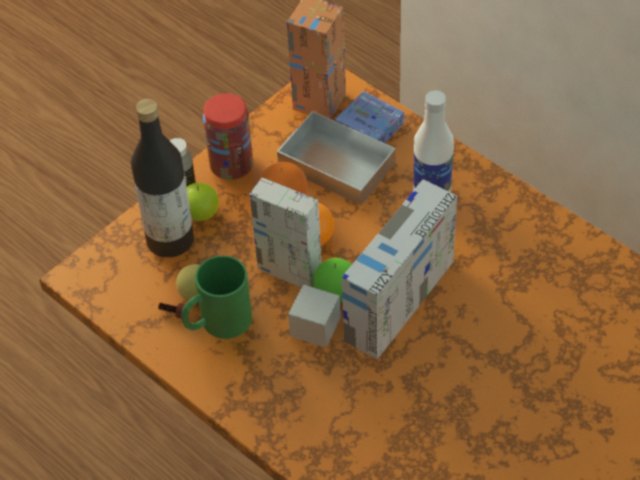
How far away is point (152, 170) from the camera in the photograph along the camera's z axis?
221.0 cm

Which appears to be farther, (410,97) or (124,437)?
(124,437)

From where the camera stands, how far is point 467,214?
7.861ft

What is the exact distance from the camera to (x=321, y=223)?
2320 mm

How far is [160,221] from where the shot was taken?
229.2cm

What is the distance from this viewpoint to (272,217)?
221.5cm

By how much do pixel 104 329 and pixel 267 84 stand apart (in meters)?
1.71

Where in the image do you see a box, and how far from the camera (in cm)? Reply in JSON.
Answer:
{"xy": [317, 57], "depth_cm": 242.5}

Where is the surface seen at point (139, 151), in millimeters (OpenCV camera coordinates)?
(-263, -129, 2206)

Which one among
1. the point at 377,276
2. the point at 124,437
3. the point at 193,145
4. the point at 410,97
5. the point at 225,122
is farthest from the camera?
the point at 193,145

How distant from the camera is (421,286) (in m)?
2.26

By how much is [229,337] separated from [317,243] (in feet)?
0.63

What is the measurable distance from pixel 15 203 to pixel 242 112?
1449mm

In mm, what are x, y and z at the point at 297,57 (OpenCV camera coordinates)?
(-36, -295, 2446)

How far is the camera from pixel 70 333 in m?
3.42

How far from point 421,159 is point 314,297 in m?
0.28

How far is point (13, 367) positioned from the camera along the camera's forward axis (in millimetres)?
3370

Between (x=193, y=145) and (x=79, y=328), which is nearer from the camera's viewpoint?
(x=79, y=328)

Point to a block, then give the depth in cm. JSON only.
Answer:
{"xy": [314, 316], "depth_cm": 221.1}
